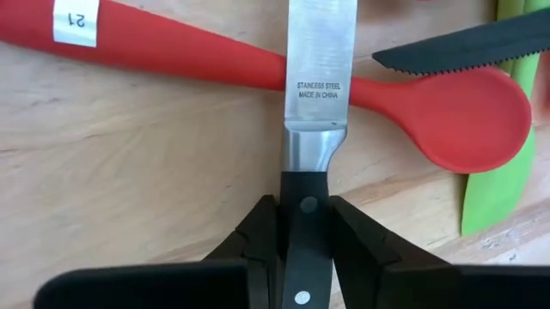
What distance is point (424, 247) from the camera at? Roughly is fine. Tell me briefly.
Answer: Somewhere near 12cm.
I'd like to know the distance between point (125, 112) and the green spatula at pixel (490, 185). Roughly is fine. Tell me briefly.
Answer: roughly 14cm
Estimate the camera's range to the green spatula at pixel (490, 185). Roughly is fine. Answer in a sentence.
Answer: I'd estimate 12cm.
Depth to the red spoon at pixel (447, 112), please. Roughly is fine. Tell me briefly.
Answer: 9cm from the camera.
